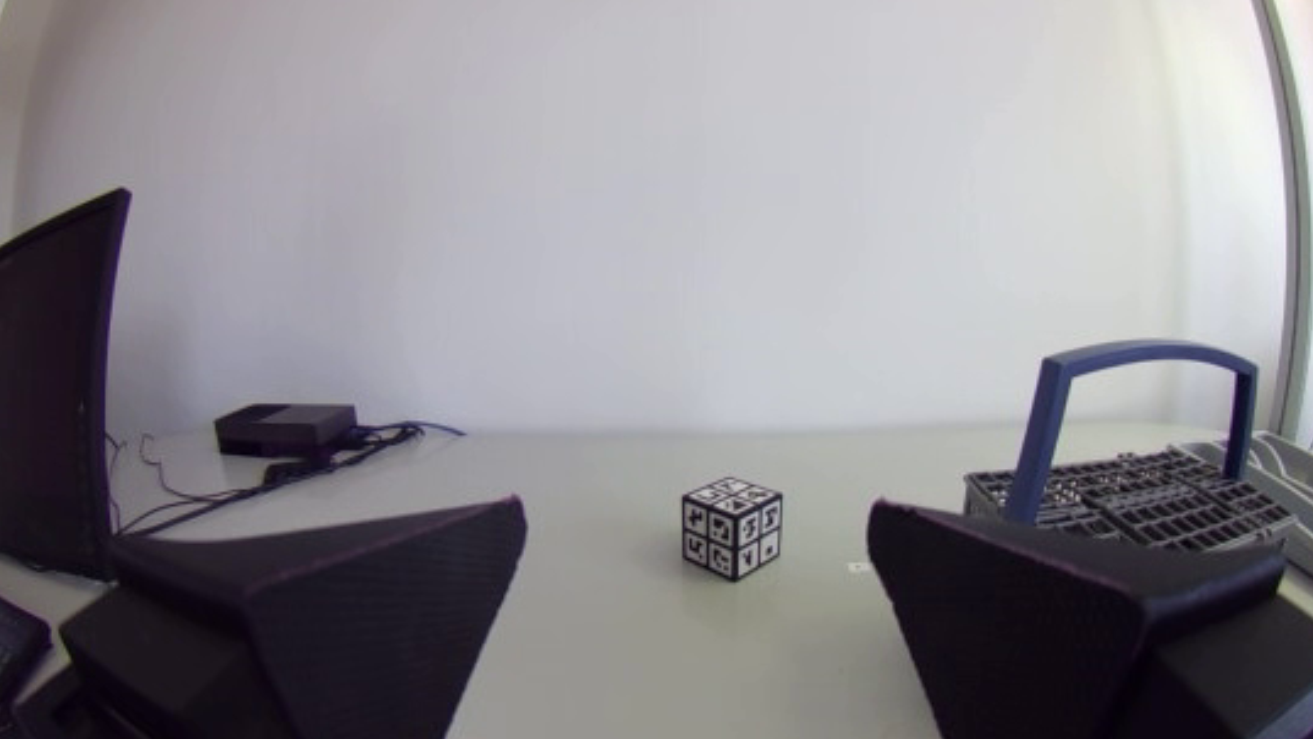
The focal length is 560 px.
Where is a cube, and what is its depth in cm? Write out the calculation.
Location: (729, 507)
Edges: (683, 529), (781, 529)
Size in the image = 781 − 683 = 98 px
Actual size ≈ 8.1 cm
Distance from the camera = focal length × actual size / size in the image = 560 × 8.1 / 98 = 46.3 cm
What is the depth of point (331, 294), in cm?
76.6
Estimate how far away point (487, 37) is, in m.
0.69
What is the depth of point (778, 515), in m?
0.45
